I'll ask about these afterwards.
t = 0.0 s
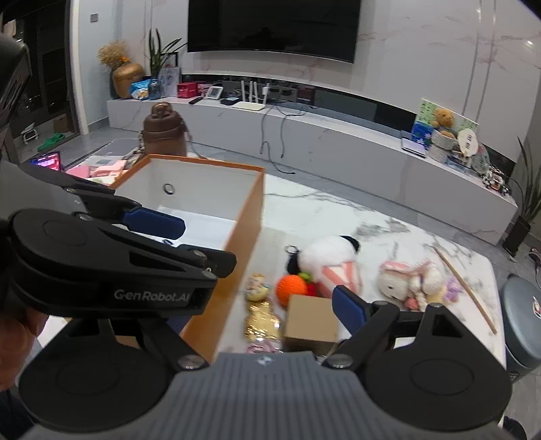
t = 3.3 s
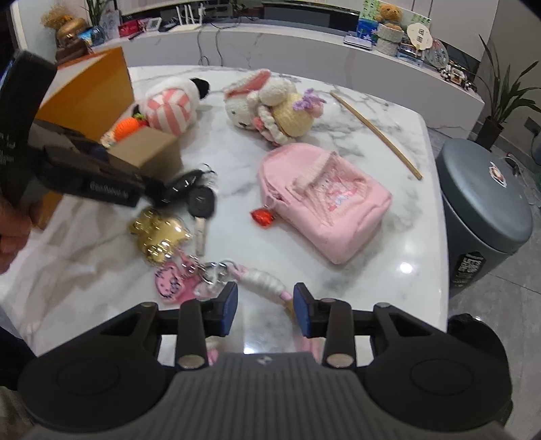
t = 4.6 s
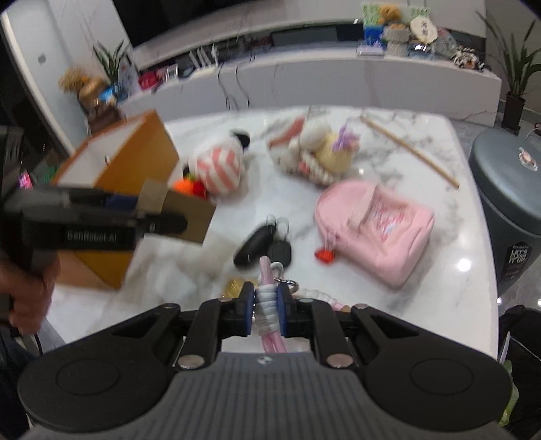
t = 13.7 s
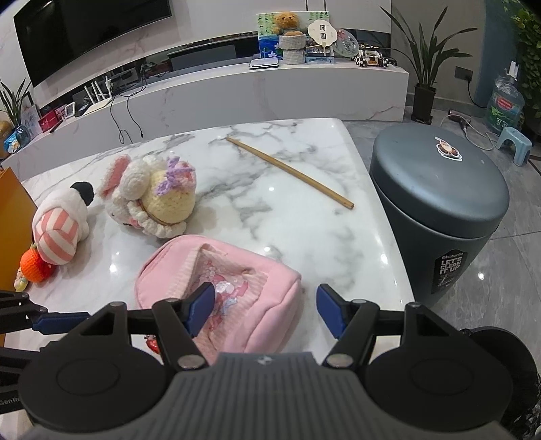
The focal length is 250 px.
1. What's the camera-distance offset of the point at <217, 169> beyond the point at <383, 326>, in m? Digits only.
0.233
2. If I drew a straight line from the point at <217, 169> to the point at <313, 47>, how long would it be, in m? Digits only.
1.150
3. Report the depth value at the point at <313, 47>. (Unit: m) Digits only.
1.036
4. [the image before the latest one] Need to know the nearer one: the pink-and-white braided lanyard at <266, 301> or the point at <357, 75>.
pink-and-white braided lanyard at <266, 301>
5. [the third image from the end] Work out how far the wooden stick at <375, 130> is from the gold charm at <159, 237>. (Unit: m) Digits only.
0.316
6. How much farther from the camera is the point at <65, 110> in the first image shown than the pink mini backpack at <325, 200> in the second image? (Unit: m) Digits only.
1.779
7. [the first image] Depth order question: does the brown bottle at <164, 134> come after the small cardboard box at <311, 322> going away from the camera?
yes
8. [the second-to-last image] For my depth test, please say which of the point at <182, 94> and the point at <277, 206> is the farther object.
point at <182, 94>
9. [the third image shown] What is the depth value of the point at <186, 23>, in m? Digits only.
1.183
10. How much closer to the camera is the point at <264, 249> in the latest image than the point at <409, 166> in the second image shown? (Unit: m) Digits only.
0.062
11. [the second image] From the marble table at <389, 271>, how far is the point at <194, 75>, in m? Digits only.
0.486
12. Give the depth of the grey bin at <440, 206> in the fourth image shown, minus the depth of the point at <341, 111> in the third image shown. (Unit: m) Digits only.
-0.194
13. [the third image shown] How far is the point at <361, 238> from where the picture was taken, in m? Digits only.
0.218
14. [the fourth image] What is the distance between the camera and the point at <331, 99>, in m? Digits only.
1.135
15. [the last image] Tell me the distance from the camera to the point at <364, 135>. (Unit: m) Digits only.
1.105
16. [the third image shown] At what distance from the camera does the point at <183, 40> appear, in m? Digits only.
1.372
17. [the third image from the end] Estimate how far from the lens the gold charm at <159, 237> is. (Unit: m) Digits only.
0.210
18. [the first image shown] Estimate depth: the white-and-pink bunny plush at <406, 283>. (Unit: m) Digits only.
0.307
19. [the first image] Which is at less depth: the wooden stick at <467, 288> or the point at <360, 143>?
wooden stick at <467, 288>
